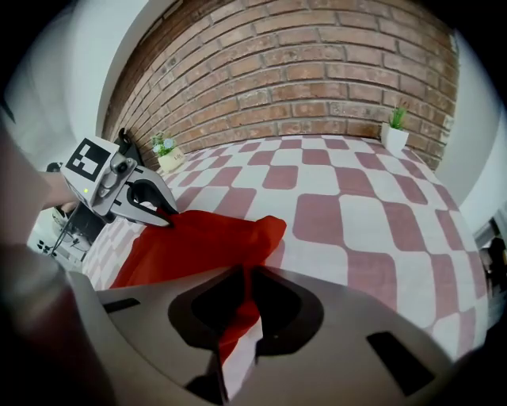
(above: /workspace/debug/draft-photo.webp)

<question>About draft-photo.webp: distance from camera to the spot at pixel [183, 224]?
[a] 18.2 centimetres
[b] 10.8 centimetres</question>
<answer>a</answer>
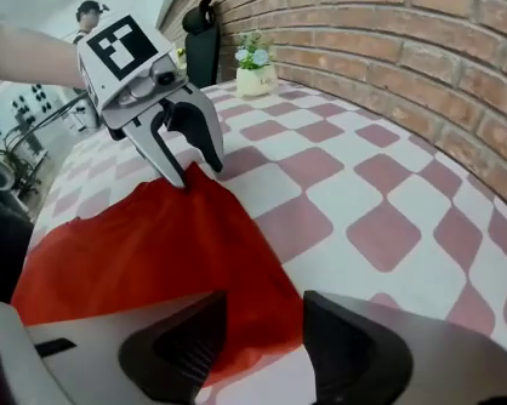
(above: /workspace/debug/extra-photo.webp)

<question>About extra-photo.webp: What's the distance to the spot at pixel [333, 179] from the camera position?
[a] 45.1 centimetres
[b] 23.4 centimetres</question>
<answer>b</answer>
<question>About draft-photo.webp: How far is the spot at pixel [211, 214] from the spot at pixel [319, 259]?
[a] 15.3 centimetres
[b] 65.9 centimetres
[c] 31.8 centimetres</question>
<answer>a</answer>
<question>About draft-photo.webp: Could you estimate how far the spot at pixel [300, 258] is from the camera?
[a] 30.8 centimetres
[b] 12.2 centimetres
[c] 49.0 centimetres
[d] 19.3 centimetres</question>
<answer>b</answer>
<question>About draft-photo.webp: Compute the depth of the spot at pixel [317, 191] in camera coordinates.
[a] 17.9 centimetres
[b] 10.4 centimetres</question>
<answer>a</answer>
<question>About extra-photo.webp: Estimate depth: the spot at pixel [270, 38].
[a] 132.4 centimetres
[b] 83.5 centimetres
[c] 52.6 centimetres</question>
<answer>c</answer>
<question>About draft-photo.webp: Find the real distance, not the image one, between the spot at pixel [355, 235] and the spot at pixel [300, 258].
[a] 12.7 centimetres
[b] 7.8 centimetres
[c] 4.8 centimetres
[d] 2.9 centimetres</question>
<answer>b</answer>
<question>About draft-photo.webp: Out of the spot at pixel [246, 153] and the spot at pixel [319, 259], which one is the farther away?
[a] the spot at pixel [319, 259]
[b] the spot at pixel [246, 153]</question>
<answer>b</answer>
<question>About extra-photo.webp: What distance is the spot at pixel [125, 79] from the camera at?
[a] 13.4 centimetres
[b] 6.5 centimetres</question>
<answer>a</answer>
